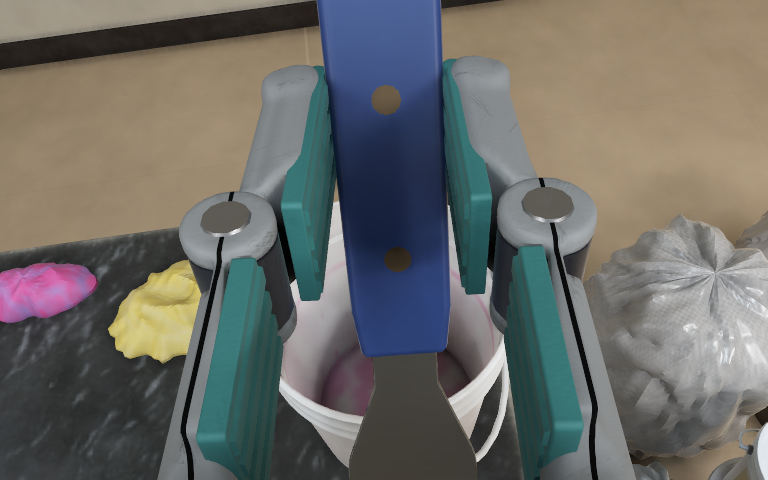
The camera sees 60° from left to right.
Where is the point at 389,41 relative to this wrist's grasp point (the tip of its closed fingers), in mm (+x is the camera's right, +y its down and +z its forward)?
(0, -21, -3)

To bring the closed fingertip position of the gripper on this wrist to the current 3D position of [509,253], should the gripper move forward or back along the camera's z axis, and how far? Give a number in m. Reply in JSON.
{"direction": "back", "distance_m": 0.032}

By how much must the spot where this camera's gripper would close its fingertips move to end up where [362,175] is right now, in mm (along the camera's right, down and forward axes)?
(-5, 4, 6)

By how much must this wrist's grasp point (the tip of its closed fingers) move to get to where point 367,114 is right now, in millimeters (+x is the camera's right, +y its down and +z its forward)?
(-4, -8, 2)

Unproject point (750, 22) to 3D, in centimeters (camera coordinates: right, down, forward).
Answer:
(113.3, -67.2, 207.2)

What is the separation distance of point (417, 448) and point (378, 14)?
0.355 feet

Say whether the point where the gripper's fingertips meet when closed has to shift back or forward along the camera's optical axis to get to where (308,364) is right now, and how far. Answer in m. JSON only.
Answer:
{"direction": "forward", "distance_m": 0.362}

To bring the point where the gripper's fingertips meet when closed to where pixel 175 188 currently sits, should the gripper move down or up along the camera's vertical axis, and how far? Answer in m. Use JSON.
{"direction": "up", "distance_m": 0.124}

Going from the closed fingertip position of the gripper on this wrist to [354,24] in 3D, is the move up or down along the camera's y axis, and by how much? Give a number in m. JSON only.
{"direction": "up", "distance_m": 0.024}

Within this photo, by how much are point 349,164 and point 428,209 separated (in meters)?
0.020

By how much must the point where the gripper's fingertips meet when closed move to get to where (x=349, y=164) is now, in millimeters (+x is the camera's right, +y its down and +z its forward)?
(-8, 2, 5)

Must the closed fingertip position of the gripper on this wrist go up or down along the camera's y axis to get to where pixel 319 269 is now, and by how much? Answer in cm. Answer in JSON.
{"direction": "down", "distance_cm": 2.3}

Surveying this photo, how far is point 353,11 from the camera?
0.130 m

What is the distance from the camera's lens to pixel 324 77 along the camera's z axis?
13.6cm

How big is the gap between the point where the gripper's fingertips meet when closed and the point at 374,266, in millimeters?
27

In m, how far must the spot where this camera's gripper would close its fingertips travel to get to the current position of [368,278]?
0.030

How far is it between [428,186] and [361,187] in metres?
0.014

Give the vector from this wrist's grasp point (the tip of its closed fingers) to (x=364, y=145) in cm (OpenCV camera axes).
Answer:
(-0.5, -0.2, 0.4)

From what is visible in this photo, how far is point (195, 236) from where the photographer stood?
101 millimetres

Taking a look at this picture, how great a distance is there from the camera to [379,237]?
146mm
